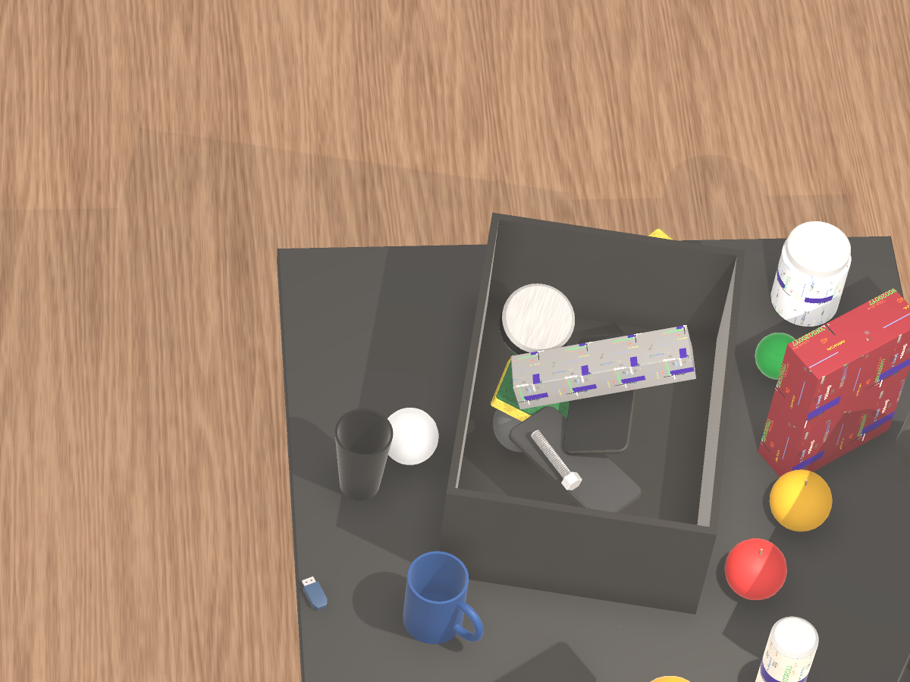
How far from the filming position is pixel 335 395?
361.3cm

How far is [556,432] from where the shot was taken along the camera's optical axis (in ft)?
11.43

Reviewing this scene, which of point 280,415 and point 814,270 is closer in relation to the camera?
point 814,270

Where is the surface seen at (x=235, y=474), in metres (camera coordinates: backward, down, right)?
(-4.271, 0.188, -0.308)

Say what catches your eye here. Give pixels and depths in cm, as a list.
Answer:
- box (839, 386): 345.4 cm

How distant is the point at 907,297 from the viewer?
14.901ft

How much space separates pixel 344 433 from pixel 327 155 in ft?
3.94

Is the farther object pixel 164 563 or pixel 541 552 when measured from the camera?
pixel 164 563

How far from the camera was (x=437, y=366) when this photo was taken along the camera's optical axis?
3.65 meters

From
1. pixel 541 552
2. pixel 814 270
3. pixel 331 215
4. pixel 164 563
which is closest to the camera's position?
pixel 541 552

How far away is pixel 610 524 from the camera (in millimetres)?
3345

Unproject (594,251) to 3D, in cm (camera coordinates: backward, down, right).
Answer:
(-359.4, -10.6, 16.5)

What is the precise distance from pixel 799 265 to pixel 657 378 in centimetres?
28.9

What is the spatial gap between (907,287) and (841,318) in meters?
1.12

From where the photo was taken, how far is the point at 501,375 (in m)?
3.64

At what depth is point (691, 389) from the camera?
3.65m

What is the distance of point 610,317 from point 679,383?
0.12 metres

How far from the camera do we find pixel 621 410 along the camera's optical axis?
3.47 meters
